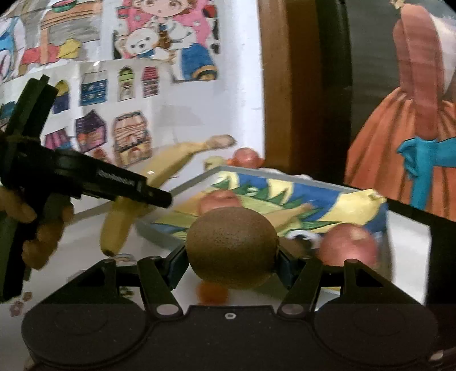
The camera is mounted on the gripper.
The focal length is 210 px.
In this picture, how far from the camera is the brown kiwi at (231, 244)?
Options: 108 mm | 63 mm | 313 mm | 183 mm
108 mm
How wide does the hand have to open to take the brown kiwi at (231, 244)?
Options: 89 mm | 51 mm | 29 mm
51 mm
